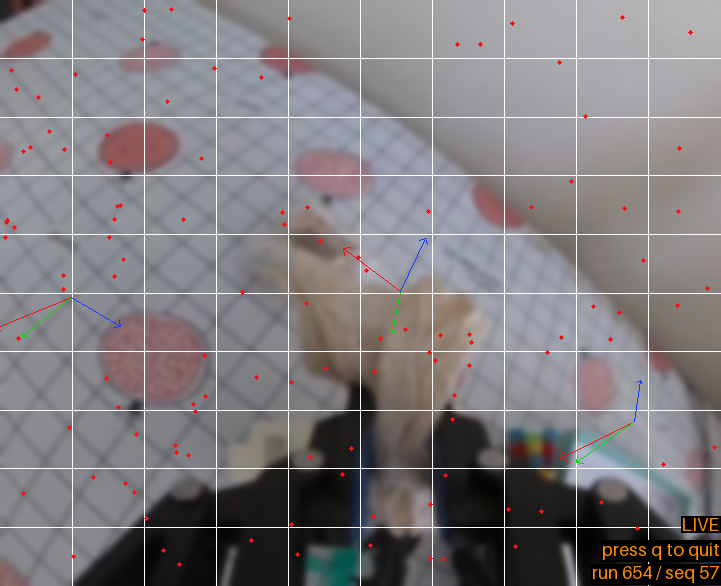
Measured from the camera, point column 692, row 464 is 33.9 centimetres away.
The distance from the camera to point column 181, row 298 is 23.9 centimetres.
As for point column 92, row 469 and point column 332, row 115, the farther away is point column 332, row 115.
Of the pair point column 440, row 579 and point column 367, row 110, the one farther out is point column 367, row 110.
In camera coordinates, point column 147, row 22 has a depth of 34.9 centimetres.
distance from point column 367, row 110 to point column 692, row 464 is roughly 60.0 centimetres
